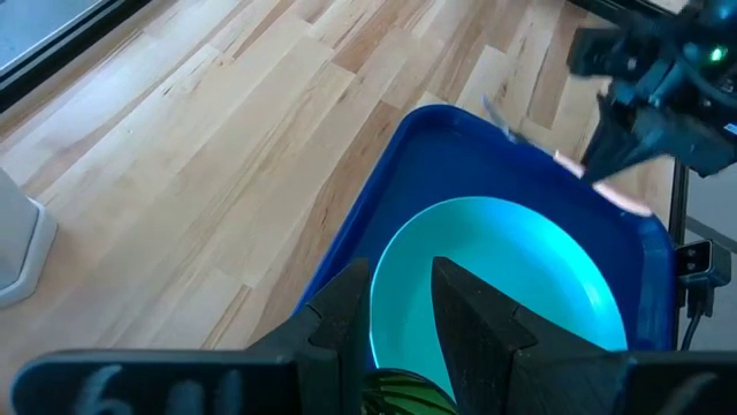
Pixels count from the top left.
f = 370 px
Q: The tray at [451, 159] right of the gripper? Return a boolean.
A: True
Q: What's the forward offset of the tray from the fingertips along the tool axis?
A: 36.0 cm.
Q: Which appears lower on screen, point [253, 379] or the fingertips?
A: Point [253, 379].
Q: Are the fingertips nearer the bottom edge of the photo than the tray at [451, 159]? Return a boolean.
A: True.
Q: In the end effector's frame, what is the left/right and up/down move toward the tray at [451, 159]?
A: 8.8 cm right; 4.3 cm down.
